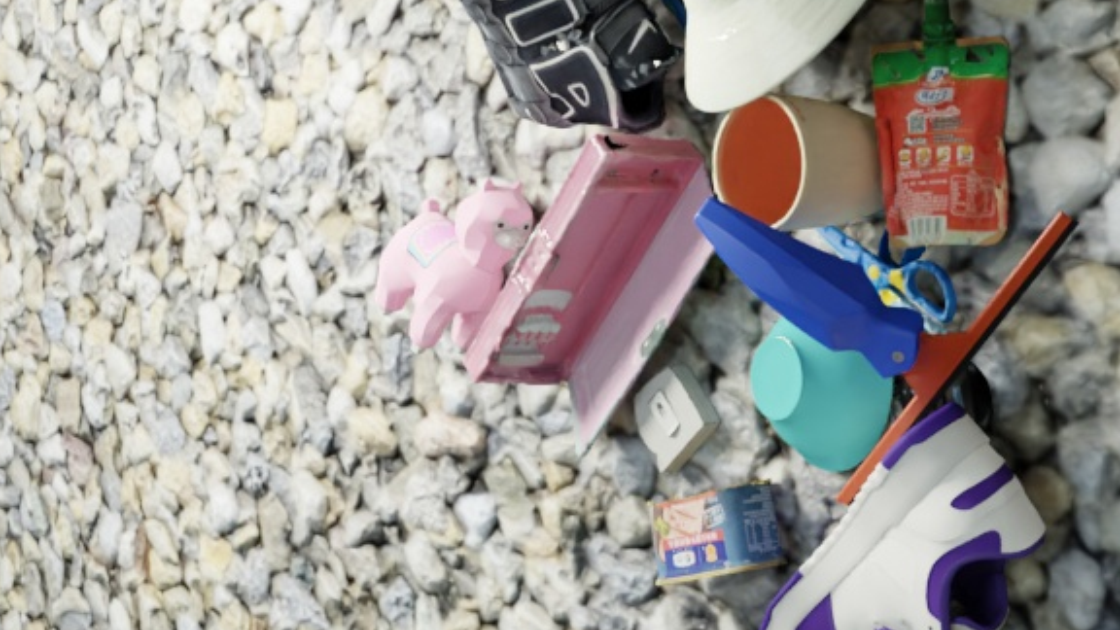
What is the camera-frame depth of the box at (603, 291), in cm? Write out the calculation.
Opposite edges: (685, 140), (536, 385)
Physical size across the view ≈ 20.5 cm
Size in the image = √((685 - 536)² + (385 - 140)²) = 287 px
Focal length ≈ 1780 px
Depth = focal length × physical size / size in the image = 1780 × 20.5 / 287 = 127.1 cm
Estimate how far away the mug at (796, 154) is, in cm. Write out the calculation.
Opposite edges: (710, 163), (880, 163)
Physical size across the view ≈ 10.8 cm
Size in the image = 880 - 710 = 170 px
Depth = focal length × physical size / size in the image = 1780 × 10.8 / 170 = 113.1 cm
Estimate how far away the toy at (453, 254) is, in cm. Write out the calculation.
Opposite edges: (507, 182), (414, 348)
Physical size across the view ≈ 15.2 cm
Size in the image = √((507 - 414)² + (348 - 182)²) = 190 px
Depth = focal length × physical size / size in the image = 1780 × 15.2 / 190 = 142.4 cm
